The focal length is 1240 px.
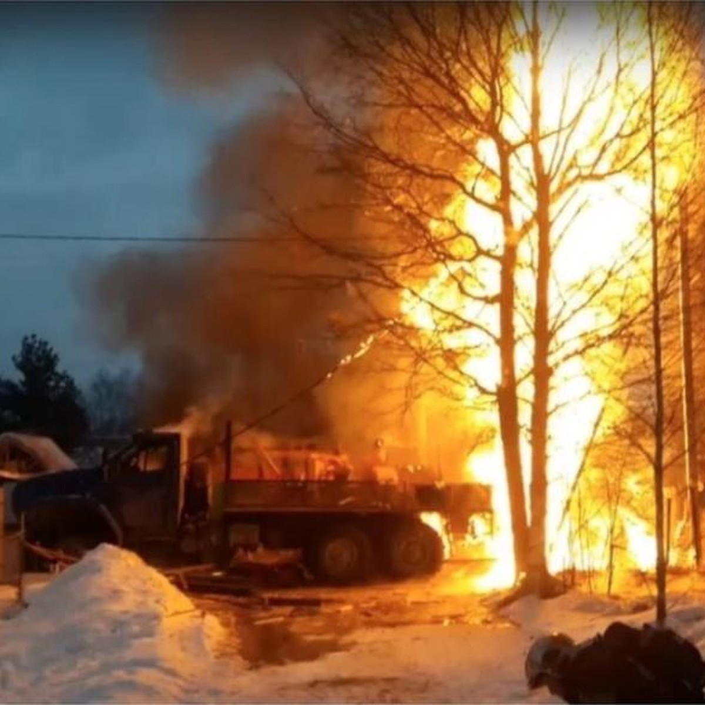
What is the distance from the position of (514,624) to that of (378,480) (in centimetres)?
652

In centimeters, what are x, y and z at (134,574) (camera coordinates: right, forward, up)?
(-230, 1312, -235)

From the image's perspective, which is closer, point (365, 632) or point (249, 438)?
point (365, 632)

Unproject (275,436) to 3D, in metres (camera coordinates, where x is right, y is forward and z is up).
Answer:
(-1.50, 24.23, -1.64)

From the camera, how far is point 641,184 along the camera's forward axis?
15.4 m

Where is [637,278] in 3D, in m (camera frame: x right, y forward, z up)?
(3.63, 15.80, 0.95)

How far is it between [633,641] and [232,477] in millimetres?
11987

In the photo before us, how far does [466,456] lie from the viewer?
75.3 feet

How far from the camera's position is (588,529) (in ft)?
54.2

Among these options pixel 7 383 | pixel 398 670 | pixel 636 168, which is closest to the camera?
pixel 398 670

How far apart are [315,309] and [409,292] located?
11.8 meters

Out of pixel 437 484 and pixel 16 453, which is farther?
pixel 16 453

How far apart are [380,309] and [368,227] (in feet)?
5.94

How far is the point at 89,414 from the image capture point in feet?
201

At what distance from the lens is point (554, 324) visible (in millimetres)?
15055

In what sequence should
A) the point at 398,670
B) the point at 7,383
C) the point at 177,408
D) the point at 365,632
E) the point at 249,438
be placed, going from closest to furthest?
the point at 398,670
the point at 365,632
the point at 249,438
the point at 177,408
the point at 7,383

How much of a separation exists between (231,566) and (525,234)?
6.48 meters

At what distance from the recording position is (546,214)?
48.4 ft

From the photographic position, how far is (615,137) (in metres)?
14.6

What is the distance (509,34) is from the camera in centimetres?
1498

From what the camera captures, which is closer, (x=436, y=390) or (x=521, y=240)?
(x=521, y=240)

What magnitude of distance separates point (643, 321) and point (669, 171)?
6.42ft

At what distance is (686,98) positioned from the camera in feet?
50.4
